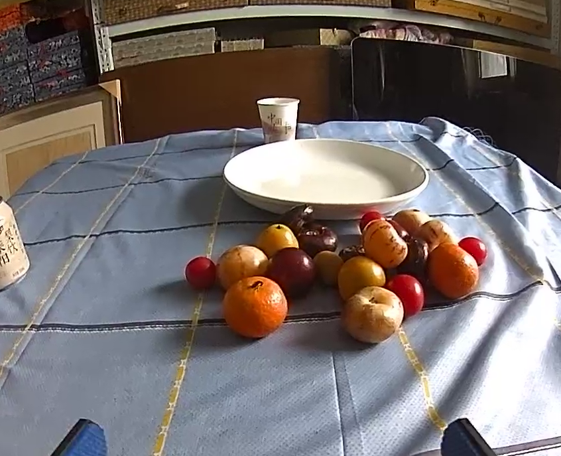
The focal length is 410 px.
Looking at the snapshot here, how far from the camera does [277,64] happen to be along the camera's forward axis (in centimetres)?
144.8

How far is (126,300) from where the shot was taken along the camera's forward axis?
33.6 cm

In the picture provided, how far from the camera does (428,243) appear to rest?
34.8 centimetres

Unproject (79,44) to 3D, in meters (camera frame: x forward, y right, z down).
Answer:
(1.387, -0.780, -0.779)

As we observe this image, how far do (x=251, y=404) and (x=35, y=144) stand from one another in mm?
1540

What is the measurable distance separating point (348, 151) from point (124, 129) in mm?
1127

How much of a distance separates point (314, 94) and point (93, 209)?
3.761ft

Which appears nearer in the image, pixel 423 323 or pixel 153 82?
pixel 423 323

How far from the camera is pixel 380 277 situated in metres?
0.31

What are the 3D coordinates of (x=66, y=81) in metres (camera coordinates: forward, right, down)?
(1.438, -0.851, -0.641)

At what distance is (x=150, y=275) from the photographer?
368mm

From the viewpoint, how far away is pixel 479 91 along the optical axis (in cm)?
141.9

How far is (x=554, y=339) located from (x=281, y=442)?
22.9 cm

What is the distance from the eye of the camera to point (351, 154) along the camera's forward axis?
2.004 ft

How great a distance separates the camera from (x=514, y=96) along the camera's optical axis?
142.4 centimetres

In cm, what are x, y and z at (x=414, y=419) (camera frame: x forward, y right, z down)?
(20.2, 7.7, 10.4)

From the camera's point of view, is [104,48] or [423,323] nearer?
[423,323]

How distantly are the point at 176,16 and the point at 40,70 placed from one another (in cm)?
60.6

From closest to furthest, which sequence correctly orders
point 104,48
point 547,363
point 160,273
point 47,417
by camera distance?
point 47,417 → point 547,363 → point 160,273 → point 104,48

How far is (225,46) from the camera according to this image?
146.1 cm

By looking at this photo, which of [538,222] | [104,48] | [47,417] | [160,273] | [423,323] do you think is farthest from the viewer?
[104,48]

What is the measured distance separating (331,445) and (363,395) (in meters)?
0.04

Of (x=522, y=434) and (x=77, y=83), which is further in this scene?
(x=77, y=83)
